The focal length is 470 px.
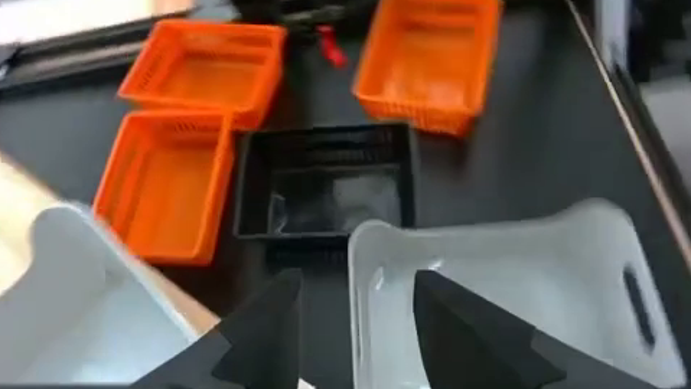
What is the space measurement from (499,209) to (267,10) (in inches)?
12.75

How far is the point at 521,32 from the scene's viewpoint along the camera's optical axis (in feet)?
1.701

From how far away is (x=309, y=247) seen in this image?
1.371 feet

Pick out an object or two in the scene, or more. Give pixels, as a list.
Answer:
- white basket (68, 322)

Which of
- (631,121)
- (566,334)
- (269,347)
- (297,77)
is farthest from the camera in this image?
(297,77)

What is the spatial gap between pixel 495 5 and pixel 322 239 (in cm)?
29.5

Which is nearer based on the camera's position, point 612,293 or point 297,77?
point 612,293

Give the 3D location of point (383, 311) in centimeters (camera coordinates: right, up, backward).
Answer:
(3.1, -9.8, -39.1)

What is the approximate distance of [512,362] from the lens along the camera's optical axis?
65 mm

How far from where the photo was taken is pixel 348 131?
429mm

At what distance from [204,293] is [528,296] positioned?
277mm

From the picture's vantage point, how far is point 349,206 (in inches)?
17.30

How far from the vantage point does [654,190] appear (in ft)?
1.368

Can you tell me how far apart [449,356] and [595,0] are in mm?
531

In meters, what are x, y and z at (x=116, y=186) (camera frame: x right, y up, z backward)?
(-0.216, 0.008, -0.426)

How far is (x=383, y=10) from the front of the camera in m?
0.485

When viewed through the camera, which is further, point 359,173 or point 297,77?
point 297,77

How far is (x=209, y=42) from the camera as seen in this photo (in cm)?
51.6
